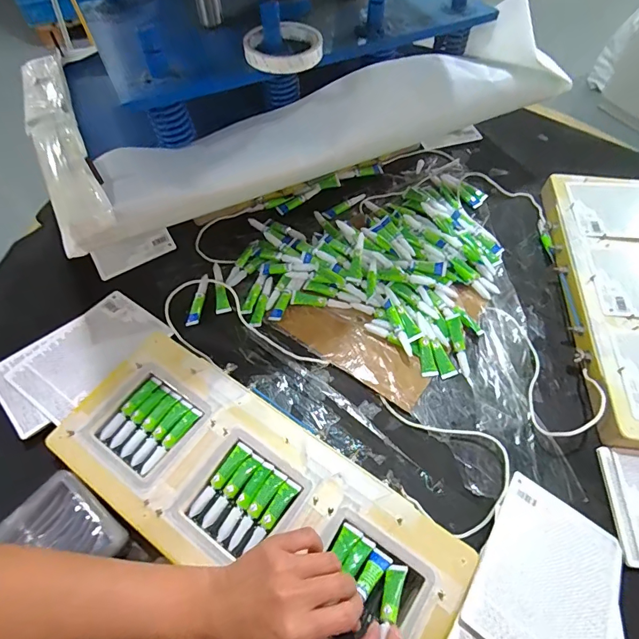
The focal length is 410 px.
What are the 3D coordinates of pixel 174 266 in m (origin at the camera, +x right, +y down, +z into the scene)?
(-0.216, -0.078, 0.611)

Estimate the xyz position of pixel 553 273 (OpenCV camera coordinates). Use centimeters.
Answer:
(33.9, -6.6, 59.3)

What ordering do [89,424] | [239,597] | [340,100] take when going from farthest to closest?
[340,100] > [89,424] > [239,597]

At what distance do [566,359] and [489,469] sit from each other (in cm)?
18.4

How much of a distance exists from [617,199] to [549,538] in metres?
0.503

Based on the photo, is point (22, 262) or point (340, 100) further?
point (22, 262)

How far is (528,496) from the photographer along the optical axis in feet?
1.405

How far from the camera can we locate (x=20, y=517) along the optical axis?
1.330ft

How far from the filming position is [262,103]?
1.644 feet

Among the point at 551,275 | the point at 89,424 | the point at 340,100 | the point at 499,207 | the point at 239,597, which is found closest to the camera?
the point at 239,597

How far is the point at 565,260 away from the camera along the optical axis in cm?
57.5

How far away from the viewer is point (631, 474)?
0.439m

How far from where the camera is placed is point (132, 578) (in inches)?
12.32

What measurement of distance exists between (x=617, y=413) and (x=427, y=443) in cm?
20.9

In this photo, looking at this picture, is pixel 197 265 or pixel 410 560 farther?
pixel 197 265

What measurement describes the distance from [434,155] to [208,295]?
0.471 meters

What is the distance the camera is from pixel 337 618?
0.991ft

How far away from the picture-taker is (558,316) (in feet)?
1.819

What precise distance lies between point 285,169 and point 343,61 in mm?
145

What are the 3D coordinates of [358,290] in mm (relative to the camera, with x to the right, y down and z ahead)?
(52, -39, 550)

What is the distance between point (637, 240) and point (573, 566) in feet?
1.449

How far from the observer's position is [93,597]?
29.7 centimetres

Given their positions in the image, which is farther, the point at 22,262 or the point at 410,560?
the point at 22,262
